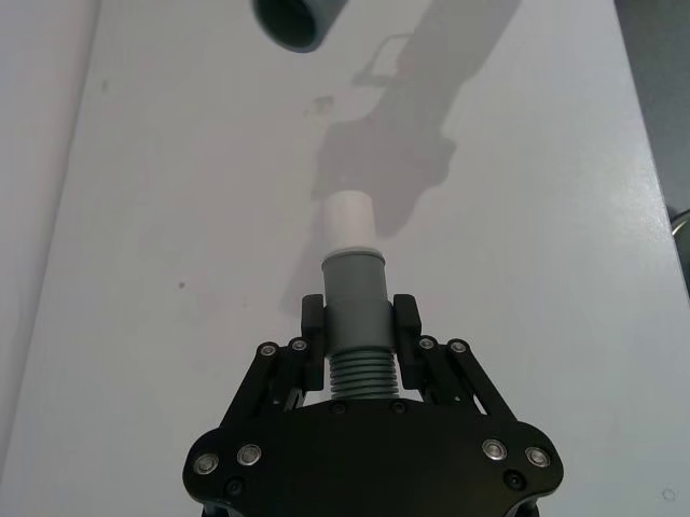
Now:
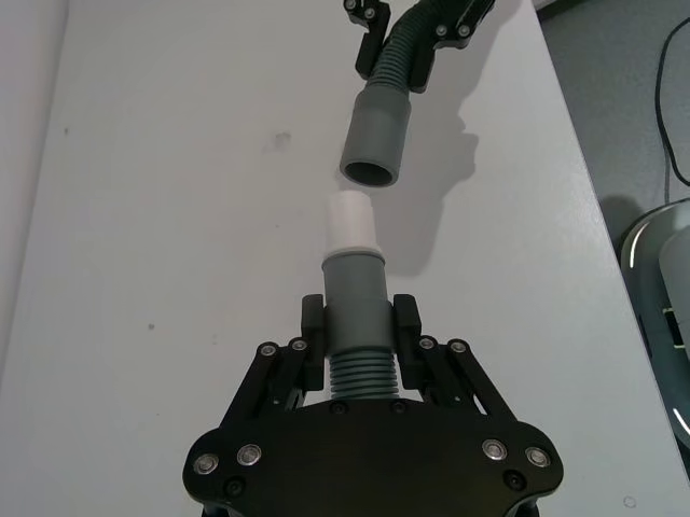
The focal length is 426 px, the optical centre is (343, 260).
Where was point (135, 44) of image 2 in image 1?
[176, 0]
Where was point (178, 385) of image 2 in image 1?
[204, 344]
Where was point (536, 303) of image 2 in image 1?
[581, 287]
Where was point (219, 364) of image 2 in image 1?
[247, 327]
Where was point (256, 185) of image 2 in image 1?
[294, 150]
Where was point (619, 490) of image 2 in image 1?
[656, 484]
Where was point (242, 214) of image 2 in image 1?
[278, 179]
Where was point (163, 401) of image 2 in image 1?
[189, 359]
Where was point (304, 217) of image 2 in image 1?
[342, 185]
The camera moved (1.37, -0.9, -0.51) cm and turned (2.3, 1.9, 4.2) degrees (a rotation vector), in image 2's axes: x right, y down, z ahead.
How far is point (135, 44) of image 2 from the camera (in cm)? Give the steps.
Same point in image 1: (176, 0)
Lens distortion: small
Corrected for the turn = (176, 0) rotated by (-2.3, -1.9, -4.2) degrees = (146, 33)
Disparity in x = 146 - 135 = 11 px
Pixels from centre = 146 - 343 = -197 px
Depth = (focal length * move right - pixels from centre * move ahead) / disparity = (426 * 1.37 - (-197) * (-0.51)) / 11 = (583.62 - 100.47) / 11 = 483.15 / 11 = 43.9 cm
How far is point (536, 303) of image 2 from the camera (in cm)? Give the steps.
Same point in image 1: (581, 287)
Lens distortion: small
Corrected for the turn = (581, 287) rotated by (-2.3, -1.9, -4.2) degrees = (565, 287)
Disparity in x = 565 - 536 = 29 px
Pixels from centre = 565 - 343 = 222 px
Depth = (focal length * move right - pixels from centre * move ahead) / disparity = (426 * 1.37 - 222 * (-0.51)) / 29 = (583.62 - (-113.22)) / 29 = 696.84 / 29 = 24.0 cm
